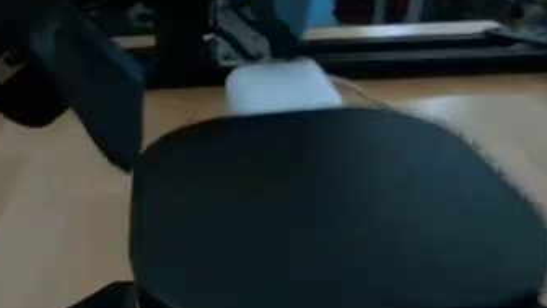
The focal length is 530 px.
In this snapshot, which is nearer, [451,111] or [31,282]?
[31,282]

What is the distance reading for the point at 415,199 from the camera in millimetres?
80

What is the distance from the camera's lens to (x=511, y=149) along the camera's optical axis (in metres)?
0.407

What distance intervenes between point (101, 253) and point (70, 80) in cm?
17.4

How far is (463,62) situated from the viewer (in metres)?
0.543

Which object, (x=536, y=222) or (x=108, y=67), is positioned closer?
(x=536, y=222)

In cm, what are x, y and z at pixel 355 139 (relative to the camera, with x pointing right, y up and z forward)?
(1.4, 0.2, 9.3)

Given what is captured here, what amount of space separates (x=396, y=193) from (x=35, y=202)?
0.318 metres

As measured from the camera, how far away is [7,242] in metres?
0.305

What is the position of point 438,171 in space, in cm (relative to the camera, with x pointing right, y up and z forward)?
(2.6, -0.3, 8.6)

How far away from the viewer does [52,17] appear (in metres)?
0.160

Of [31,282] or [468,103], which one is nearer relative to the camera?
[31,282]

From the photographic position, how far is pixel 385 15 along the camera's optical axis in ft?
10.033

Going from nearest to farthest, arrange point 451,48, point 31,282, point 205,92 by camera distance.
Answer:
point 31,282 → point 205,92 → point 451,48

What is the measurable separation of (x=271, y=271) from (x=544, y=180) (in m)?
0.353

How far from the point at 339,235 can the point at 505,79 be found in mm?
516

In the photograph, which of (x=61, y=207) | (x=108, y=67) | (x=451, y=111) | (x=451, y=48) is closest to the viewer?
(x=108, y=67)

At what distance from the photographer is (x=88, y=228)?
31.7 centimetres

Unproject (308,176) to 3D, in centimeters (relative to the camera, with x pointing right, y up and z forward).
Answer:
(0.5, -0.4, 8.4)

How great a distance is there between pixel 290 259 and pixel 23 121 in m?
0.179

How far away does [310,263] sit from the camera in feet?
0.228

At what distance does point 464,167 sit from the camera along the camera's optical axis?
0.087 m
